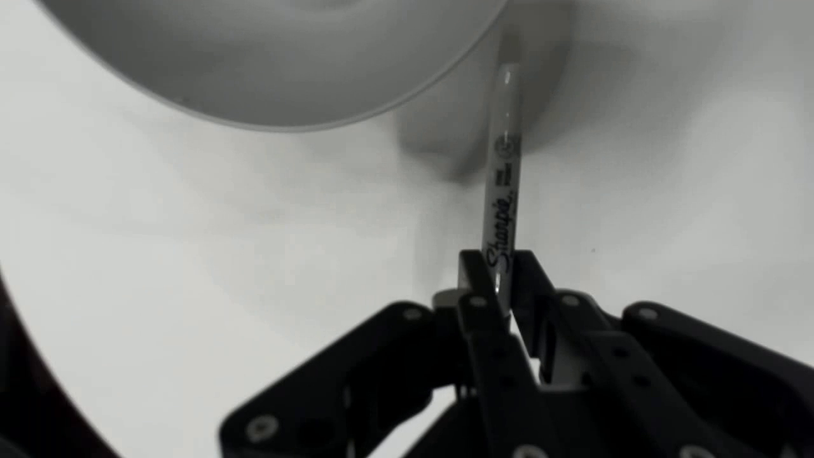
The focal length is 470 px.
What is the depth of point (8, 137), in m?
0.237
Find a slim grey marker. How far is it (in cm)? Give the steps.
Position in the image: (504, 124)
Edges: (485, 188), (518, 190)
Apparent size = sqrt((518 - 485)^2 + (190 - 188)^2) = 33 px
Real size ≈ 1.1 cm
Distance from the camera = focal length * real size / apparent size = 470 * 1.1 / 33 = 15.7 cm
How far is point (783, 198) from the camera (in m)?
0.217
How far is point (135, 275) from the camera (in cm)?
26.5
